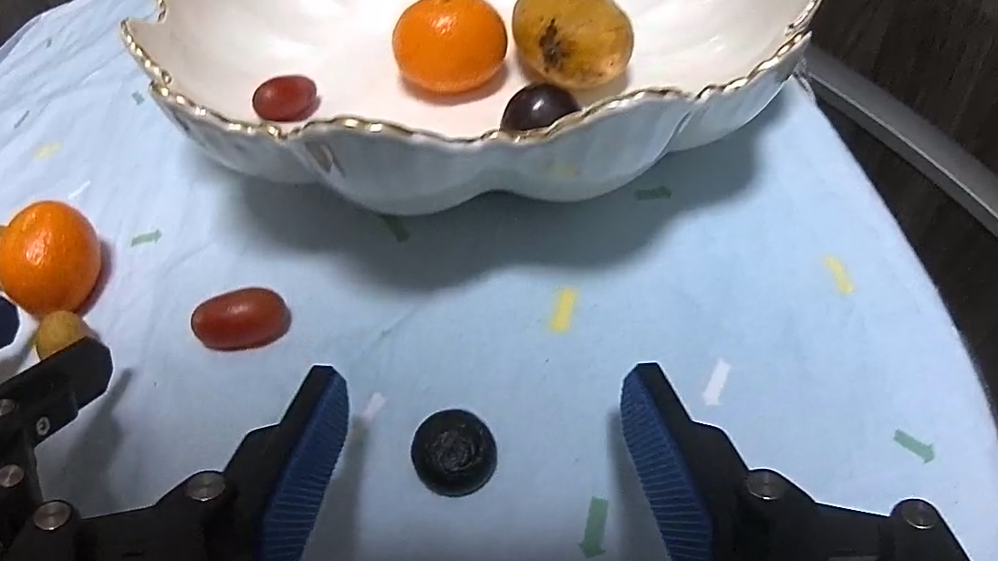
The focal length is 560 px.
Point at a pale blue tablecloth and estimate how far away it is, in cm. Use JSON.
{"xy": [704, 274], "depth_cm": 16.7}
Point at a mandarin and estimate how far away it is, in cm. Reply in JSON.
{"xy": [448, 42], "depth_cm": 20.6}
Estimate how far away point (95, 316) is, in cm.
16.7
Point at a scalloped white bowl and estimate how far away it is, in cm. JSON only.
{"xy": [383, 165], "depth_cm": 12.7}
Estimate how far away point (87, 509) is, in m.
0.119
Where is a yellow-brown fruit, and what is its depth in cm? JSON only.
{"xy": [571, 32], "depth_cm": 19.7}
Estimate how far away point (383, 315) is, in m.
0.166
